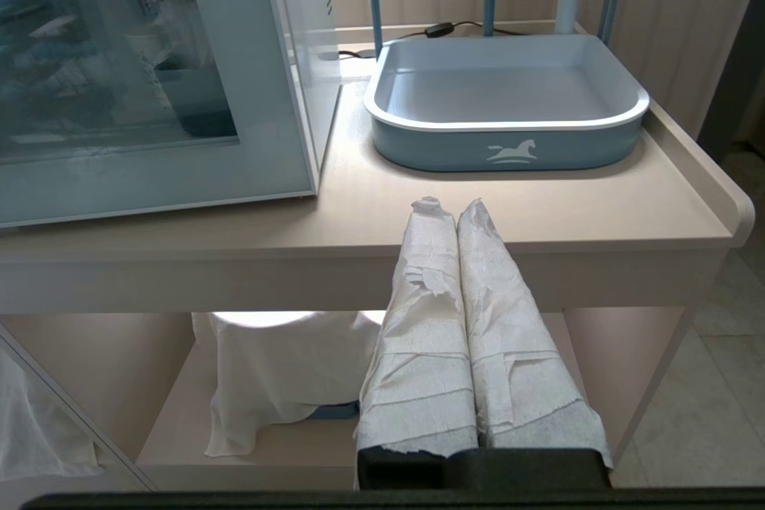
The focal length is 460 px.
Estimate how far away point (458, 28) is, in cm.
93.7
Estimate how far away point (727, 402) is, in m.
1.269
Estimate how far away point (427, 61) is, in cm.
78.2
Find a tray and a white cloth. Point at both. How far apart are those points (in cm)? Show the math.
Tray: pixel (486, 103), depth ≈ 69.8 cm
White cloth: pixel (24, 441), depth ≈ 80.4 cm
Offset across the image ≈ 96.9 cm
Depth offset = 80.4 − 69.8 = 10.6 cm
Distance = √(offset across the image² + depth offset²) = √(96.9² + 10.6²) = 97.5 cm
